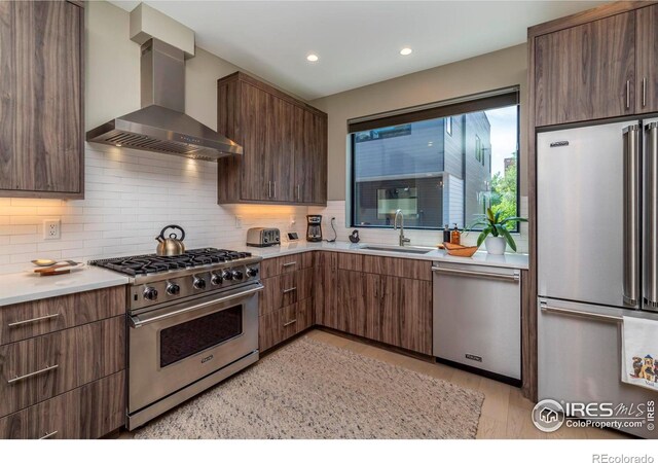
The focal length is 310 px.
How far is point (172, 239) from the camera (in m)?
2.312
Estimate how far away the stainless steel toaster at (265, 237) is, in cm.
318.2
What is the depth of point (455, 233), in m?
2.934
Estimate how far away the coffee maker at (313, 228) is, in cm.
382.4
